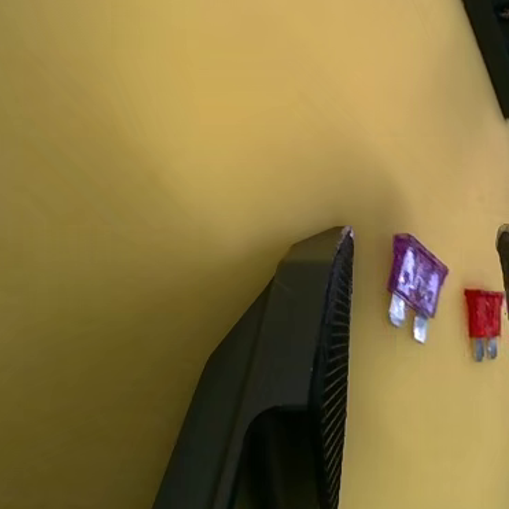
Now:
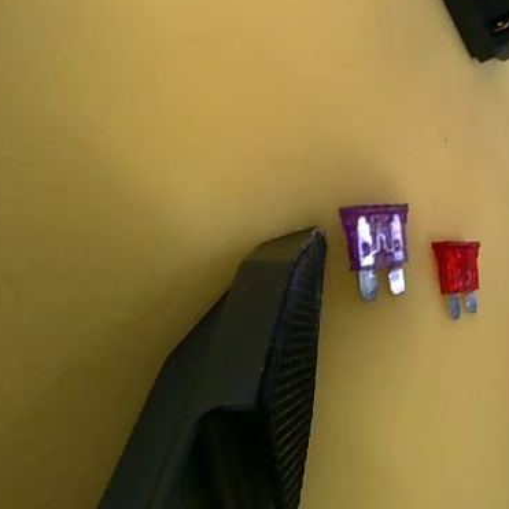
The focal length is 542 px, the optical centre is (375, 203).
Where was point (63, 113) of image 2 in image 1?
[196, 146]
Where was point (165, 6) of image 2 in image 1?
[274, 58]
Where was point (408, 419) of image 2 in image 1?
[436, 450]
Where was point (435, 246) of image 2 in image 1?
[468, 293]
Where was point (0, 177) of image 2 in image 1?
[148, 197]
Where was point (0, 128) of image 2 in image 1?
[151, 155]
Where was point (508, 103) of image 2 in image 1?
out of view
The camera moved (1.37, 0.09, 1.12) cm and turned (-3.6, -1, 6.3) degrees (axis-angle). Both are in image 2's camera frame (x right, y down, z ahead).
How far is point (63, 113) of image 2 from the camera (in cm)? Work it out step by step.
Same point in image 1: (196, 146)
Lens distortion: small
Corrected for the turn = (196, 146) rotated by (3.6, 1, -6.3) degrees = (198, 131)
Shift in x = 198 − 63 = 135 px
Pixels from centre = 198 − 375 = -177 px
Depth = (focal length × move right − pixels from centre × move ahead) ÷ shift = (542 × 1.37 − (-177) × 1.12) ÷ 135 = (742.54 − (-198.24)) ÷ 135 = 940.78 ÷ 135 = 7.0 cm
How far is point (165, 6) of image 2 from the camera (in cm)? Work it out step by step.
Same point in image 1: (274, 58)
Lens distortion: small
Corrected for the turn = (274, 58) rotated by (3.6, 1, -6.3) degrees = (265, 33)
Shift in x = 265 − 165 = 100 px
Pixels from centre = 265 − 375 = -110 px
Depth = (focal length × move right − pixels from centre × move ahead) ÷ shift = (542 × 1.37 − (-110) × 1.12) ÷ 100 = (742.54 − (-123.2)) ÷ 100 = 865.74 ÷ 100 = 8.7 cm
